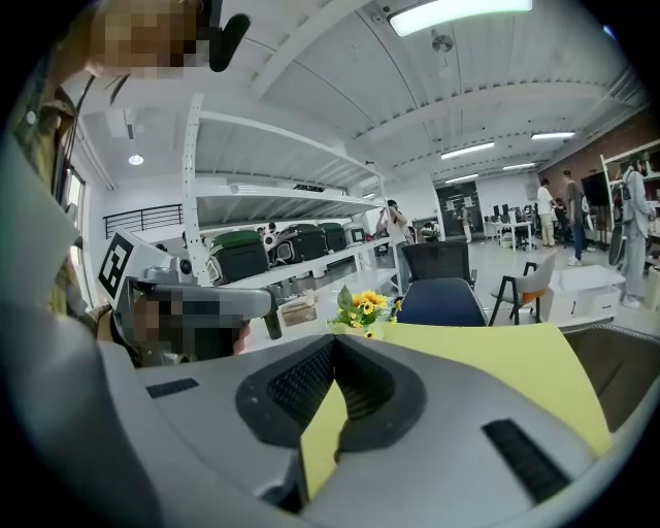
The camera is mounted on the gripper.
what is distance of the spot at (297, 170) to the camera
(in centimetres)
137.0 centimetres
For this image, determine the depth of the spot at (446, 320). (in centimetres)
61.0 centimetres
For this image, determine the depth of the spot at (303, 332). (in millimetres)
827 millimetres
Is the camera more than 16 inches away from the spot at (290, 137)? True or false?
True
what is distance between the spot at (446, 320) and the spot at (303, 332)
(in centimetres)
74.0 centimetres
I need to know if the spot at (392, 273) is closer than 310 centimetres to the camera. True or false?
True
